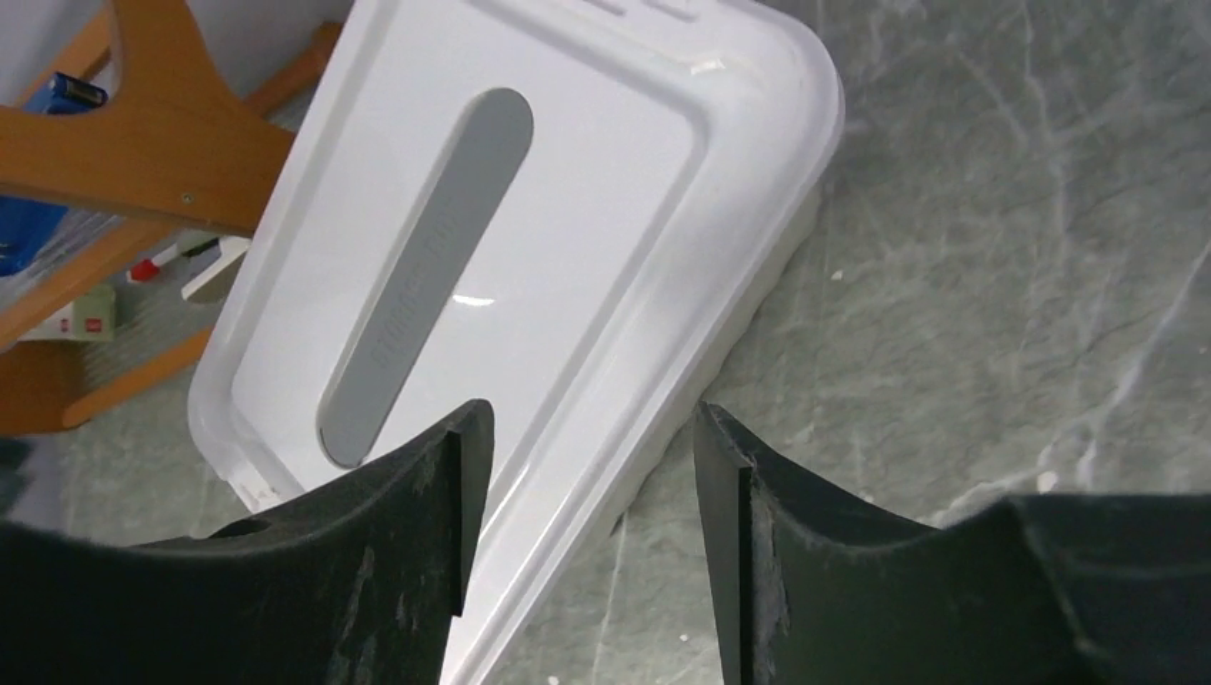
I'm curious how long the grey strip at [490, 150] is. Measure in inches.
6.6 inches
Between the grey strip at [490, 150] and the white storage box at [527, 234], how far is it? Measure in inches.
1.5 inches
